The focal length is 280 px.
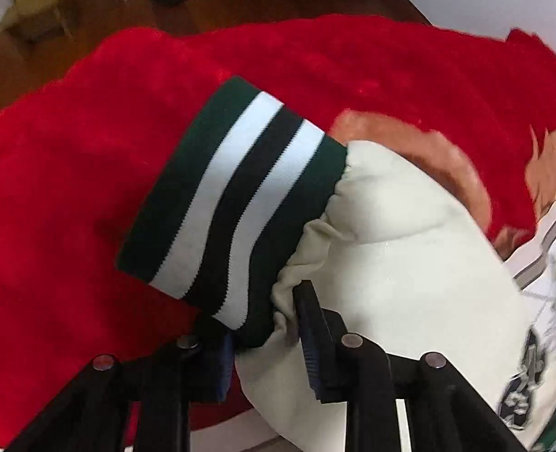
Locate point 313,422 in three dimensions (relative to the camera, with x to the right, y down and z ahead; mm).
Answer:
(16, 82, 94)

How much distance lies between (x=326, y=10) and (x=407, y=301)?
42.46 inches

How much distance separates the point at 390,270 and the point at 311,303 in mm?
40

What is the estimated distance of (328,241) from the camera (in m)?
0.119

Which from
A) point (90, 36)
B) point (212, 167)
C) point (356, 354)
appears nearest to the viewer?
point (356, 354)

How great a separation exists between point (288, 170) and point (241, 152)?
0.83 inches

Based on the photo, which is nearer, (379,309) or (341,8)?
(379,309)

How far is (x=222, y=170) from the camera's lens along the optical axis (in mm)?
98

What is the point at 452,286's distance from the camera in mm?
118

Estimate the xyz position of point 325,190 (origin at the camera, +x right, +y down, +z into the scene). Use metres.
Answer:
(0.021, -0.015, 0.119)

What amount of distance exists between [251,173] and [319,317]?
59 mm

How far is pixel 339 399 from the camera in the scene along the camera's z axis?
6.6cm

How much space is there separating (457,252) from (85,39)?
3.933 feet

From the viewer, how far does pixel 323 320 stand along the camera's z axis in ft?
0.303

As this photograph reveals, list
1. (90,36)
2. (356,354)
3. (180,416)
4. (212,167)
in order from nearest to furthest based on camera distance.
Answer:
(180,416)
(356,354)
(212,167)
(90,36)

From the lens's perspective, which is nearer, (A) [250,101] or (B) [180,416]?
(B) [180,416]

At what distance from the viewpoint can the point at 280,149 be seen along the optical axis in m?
0.107

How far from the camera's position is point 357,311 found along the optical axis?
0.111 meters

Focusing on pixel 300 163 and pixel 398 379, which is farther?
pixel 300 163

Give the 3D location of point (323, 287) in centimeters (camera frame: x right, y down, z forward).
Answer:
(1.9, 2.6, 11.5)

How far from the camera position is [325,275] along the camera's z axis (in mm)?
116

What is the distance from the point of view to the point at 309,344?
8.7 cm

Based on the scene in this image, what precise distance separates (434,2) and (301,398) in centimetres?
155.1
